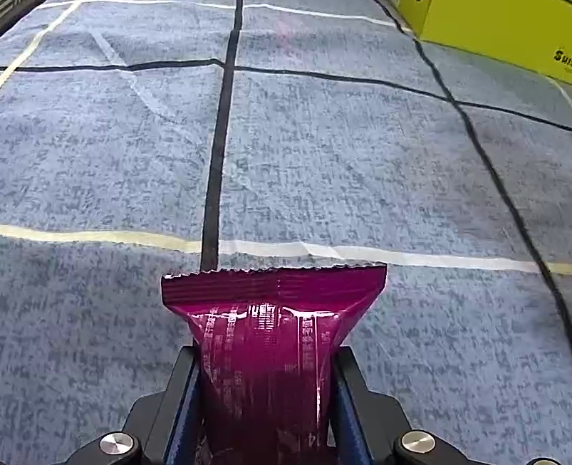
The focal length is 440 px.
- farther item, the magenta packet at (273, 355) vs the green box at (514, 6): the green box
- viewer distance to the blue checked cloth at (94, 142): 21 cm
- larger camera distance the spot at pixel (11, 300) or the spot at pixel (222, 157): the spot at pixel (222, 157)
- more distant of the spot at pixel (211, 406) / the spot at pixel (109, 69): the spot at pixel (109, 69)
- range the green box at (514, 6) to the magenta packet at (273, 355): 43 cm
